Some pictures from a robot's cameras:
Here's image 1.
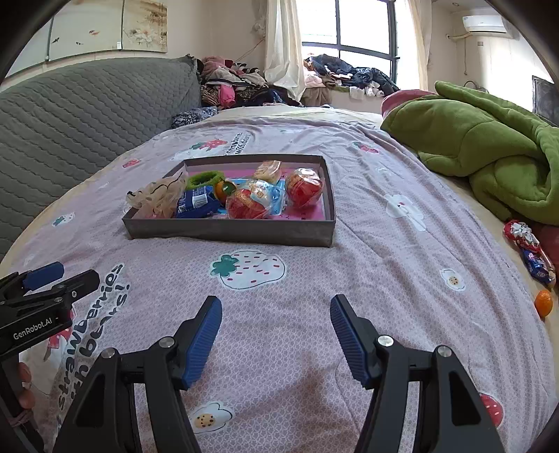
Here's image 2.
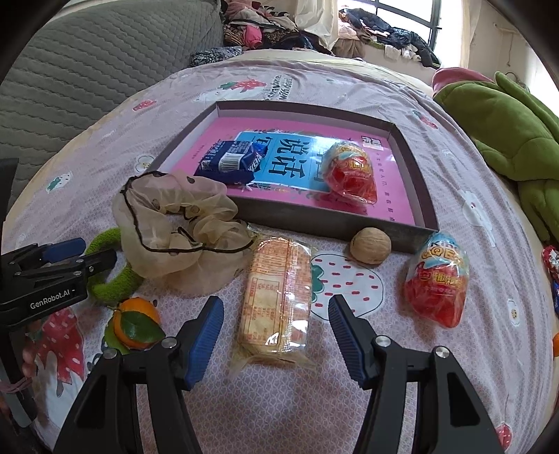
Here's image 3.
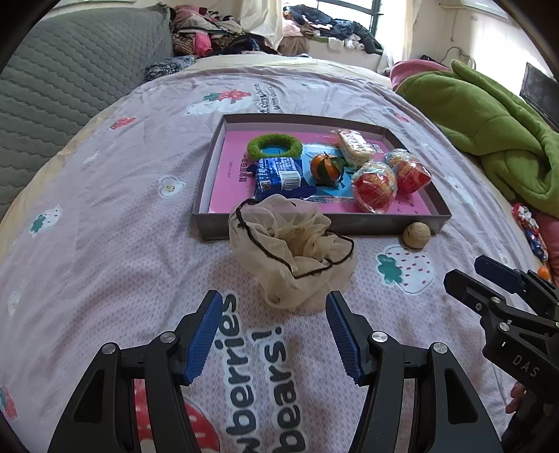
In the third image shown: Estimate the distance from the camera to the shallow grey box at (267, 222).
About 14.4 centimeters
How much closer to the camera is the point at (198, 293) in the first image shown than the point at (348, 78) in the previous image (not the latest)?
29.4 centimeters
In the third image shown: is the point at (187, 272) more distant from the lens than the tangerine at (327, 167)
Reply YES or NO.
NO
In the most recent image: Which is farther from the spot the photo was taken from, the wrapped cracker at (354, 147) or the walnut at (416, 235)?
The wrapped cracker
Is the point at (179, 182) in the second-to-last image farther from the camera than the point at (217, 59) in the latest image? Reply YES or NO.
NO
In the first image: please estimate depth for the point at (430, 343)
About 12.9 centimeters
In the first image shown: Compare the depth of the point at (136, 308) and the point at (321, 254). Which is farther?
The point at (321, 254)
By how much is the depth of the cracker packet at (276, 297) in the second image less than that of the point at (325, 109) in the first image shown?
111.8 centimeters
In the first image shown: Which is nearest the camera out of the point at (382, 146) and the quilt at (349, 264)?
The quilt at (349, 264)
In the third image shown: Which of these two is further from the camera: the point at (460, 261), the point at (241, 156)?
The point at (241, 156)
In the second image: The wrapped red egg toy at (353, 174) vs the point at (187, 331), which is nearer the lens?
The point at (187, 331)
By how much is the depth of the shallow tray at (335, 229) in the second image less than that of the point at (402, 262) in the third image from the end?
3.3 centimeters
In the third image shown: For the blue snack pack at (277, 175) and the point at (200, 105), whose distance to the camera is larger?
The point at (200, 105)
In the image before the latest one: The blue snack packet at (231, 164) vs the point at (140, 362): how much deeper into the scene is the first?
About 13.5 centimeters
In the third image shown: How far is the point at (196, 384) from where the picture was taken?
About 12.1 centimeters
